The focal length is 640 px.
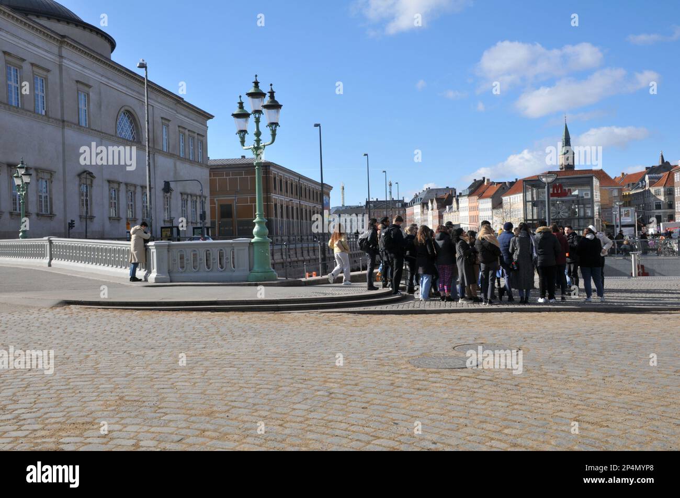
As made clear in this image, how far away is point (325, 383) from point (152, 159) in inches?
2222

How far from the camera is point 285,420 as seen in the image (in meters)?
5.16

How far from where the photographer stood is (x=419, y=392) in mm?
6145

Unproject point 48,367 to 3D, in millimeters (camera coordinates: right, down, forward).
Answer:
(-3442, 1395, 7594)

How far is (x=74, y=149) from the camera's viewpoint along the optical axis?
46.6 meters

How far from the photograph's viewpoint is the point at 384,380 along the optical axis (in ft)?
22.0

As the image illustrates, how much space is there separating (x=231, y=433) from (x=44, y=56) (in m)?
45.7

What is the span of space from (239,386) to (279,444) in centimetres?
200

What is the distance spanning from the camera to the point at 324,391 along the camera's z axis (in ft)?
20.4

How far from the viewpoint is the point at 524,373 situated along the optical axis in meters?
6.96

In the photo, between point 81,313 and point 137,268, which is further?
point 137,268

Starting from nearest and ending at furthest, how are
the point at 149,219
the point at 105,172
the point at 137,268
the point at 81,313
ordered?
the point at 81,313
the point at 137,268
the point at 149,219
the point at 105,172

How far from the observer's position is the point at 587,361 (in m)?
7.63

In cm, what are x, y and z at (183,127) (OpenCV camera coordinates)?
(-1636, -1267, 6719)

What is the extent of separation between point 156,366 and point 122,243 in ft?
48.4

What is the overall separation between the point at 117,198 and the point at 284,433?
5120 cm

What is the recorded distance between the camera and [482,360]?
25.2ft

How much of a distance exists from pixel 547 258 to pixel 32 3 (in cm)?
5062

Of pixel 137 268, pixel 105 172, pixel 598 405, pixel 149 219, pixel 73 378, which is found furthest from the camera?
pixel 105 172

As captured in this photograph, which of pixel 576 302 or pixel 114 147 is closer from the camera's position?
pixel 576 302

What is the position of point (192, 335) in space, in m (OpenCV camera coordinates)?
(-2.38, 1.39, 10.35)

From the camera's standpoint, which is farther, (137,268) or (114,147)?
(114,147)

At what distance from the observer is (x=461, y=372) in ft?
23.0
